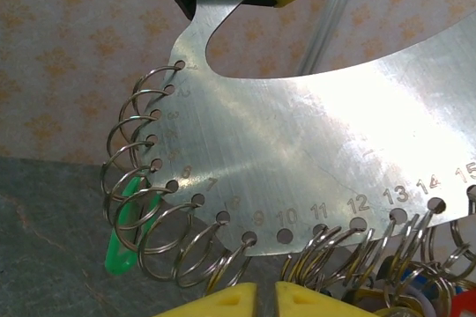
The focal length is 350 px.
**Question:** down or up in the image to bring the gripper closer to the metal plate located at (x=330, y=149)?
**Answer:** Up

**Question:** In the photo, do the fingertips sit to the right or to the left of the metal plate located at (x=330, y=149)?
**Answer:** Left

